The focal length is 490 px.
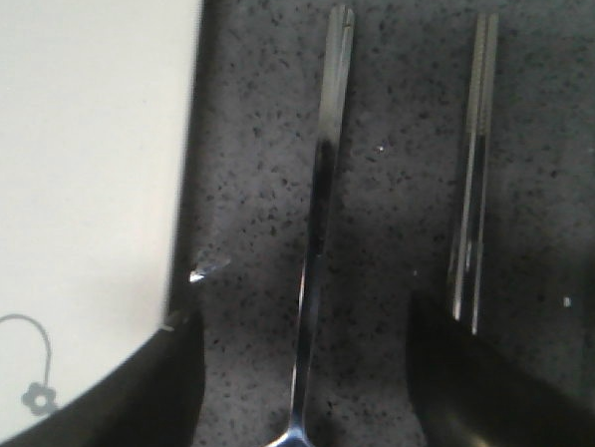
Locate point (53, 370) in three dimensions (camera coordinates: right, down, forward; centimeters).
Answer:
(-8.2, 4.9, 16.8)

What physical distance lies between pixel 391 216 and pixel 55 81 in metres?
0.12

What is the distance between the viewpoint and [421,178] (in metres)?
0.17

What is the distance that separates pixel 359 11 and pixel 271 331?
0.367ft

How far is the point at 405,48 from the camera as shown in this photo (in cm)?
16.4

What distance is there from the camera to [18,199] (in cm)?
16.5

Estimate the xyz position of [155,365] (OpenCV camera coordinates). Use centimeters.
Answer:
(-2.5, 2.5, 8.7)

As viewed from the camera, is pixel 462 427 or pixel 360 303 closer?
pixel 462 427

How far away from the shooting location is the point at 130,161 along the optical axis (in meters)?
0.16

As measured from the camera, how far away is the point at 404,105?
165 mm

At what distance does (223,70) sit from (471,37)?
8.4 centimetres

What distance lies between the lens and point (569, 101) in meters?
0.16

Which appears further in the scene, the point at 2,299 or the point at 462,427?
the point at 2,299

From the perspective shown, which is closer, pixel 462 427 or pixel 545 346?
pixel 462 427

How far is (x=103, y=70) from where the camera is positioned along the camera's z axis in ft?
0.54

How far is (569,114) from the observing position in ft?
0.54

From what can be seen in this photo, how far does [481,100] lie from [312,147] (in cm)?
5.8

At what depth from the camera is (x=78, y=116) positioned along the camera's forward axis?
0.16 meters

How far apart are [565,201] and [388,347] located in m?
0.08

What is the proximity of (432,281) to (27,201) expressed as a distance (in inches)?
5.45

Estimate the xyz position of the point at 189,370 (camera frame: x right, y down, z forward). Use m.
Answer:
(-0.022, 0.030, 0.100)
